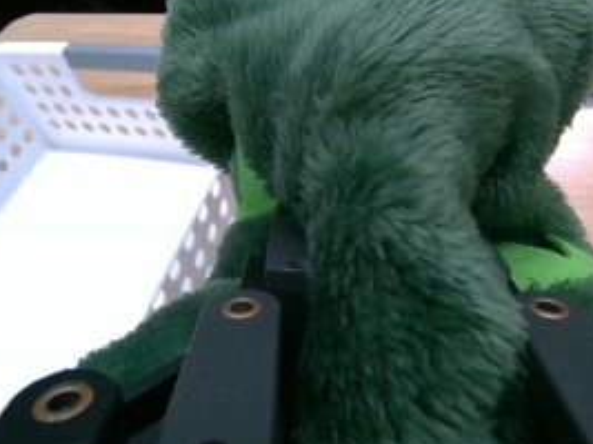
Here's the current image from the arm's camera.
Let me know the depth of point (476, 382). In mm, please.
63 mm.
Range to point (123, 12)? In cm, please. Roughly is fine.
142 cm.
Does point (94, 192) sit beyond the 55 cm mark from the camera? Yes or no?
No.
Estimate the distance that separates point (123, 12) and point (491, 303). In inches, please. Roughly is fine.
62 in.
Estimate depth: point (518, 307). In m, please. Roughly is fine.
0.07 m.
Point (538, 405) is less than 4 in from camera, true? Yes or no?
Yes.
